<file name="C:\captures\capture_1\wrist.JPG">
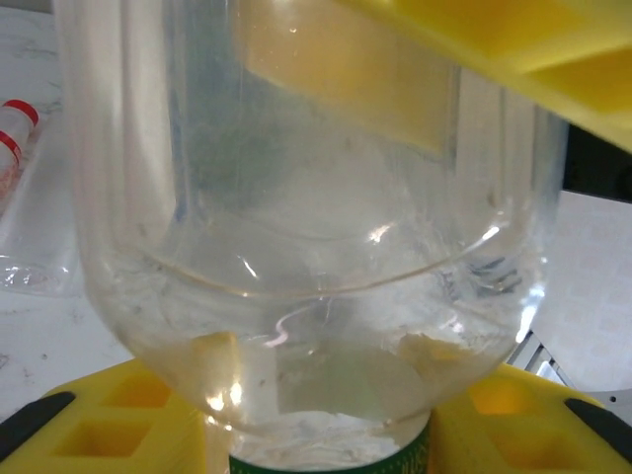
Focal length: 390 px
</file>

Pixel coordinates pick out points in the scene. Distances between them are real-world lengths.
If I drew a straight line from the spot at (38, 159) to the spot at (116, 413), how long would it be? 425 millimeters.
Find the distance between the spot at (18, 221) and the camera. 347 millimeters.
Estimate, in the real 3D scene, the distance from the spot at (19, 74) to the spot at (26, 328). 300 millimeters.
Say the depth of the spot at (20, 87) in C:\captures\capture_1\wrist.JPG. 422 millimeters.
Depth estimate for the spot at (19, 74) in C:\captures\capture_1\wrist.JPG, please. 430 millimeters.
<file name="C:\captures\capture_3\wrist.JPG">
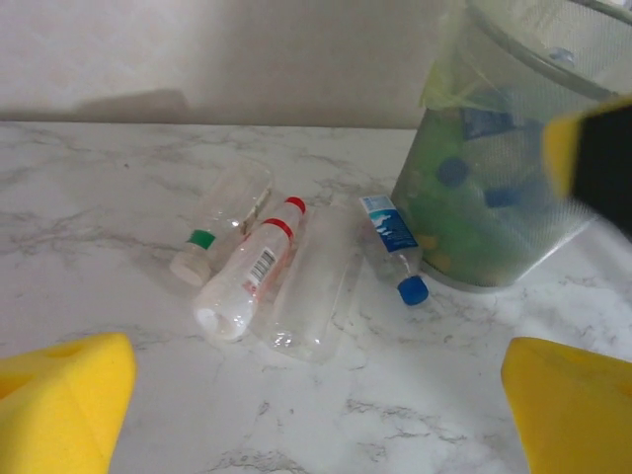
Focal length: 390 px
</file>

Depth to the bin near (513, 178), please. 362 millimeters.
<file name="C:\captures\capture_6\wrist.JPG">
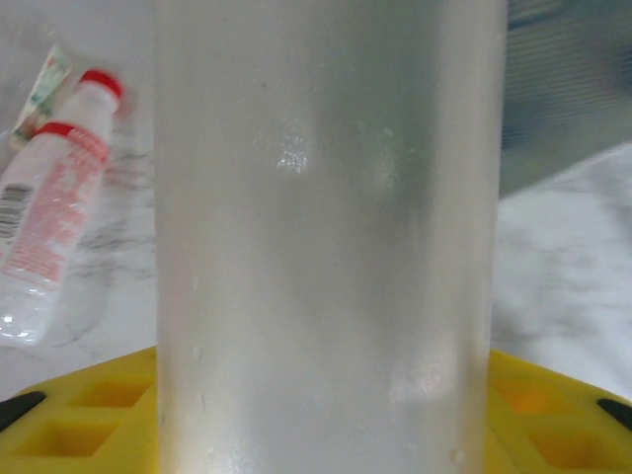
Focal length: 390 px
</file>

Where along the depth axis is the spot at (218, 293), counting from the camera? 53 millimeters.
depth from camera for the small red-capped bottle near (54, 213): 234 millimeters.
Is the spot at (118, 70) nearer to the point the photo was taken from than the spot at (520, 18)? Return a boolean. False
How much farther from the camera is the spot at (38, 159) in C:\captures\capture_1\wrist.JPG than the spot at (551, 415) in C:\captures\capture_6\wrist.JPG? 326 millimeters.
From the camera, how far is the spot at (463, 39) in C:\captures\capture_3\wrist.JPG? 326 millimeters.
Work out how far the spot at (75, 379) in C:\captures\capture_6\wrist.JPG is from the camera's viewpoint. 68 millimeters.
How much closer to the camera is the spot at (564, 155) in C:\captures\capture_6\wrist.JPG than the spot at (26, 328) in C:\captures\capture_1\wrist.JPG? 56 millimeters.
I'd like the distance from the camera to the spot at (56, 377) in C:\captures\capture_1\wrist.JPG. 300 millimeters.
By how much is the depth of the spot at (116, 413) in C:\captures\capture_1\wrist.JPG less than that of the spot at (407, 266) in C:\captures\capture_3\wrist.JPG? 382 millimeters.
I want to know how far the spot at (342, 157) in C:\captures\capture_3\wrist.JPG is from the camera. 616 millimeters.
